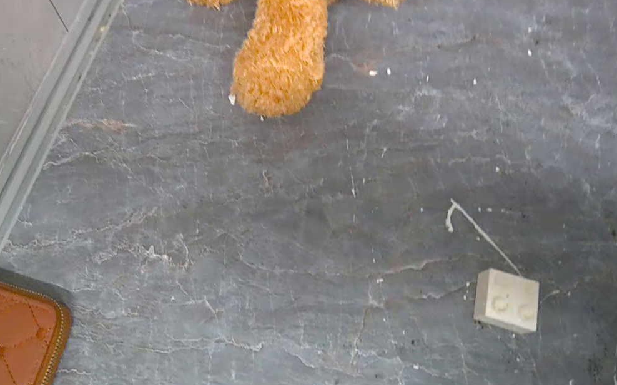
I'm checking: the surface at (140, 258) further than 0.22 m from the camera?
yes

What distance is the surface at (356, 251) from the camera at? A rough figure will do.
Its depth is about 0.34 m.

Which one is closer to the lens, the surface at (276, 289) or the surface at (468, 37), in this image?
That would be the surface at (276, 289).

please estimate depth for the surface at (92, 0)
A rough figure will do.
Looks like 0.46 m.

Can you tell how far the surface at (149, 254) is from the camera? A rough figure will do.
That's 0.32 m.

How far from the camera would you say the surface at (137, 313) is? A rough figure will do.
Its depth is about 0.30 m.

